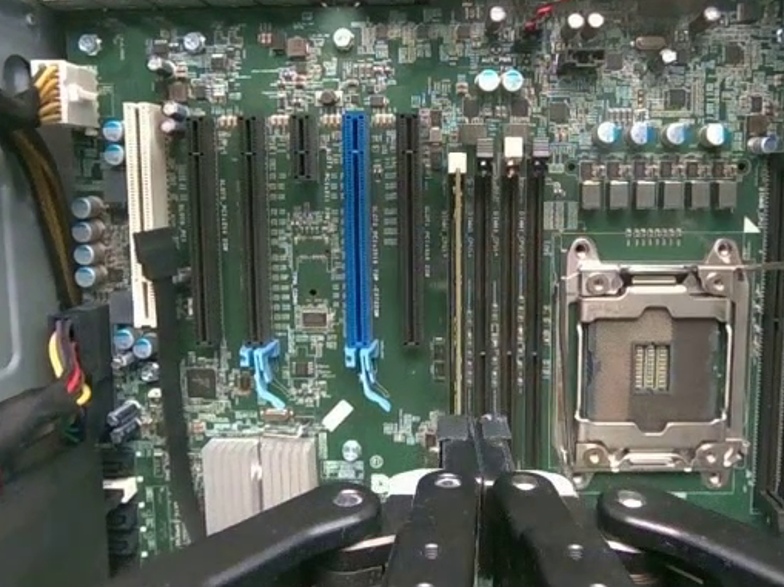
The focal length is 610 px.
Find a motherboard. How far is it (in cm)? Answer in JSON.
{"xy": [490, 253], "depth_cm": 23.9}
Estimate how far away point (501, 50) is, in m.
0.234
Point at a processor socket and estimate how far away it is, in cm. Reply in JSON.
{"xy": [658, 373], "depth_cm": 24.2}
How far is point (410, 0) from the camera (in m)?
0.231
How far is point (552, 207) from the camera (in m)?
0.239
